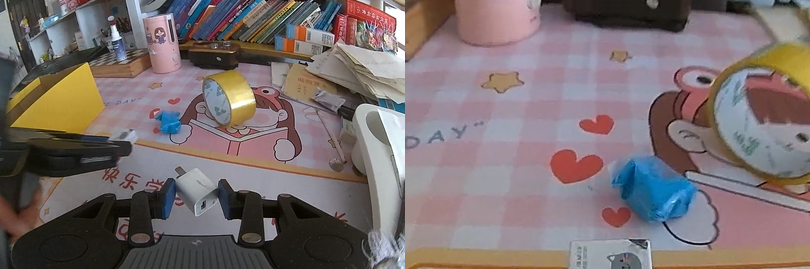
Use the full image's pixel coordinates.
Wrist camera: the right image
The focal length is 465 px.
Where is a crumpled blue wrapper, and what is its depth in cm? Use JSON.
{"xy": [651, 186], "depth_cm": 25.1}
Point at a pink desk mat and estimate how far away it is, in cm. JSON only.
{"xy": [501, 141], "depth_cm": 31.4}
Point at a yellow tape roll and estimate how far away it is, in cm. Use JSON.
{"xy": [783, 112], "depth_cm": 35.5}
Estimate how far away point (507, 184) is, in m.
0.283
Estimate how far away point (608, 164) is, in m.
0.300
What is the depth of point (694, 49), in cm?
42.9
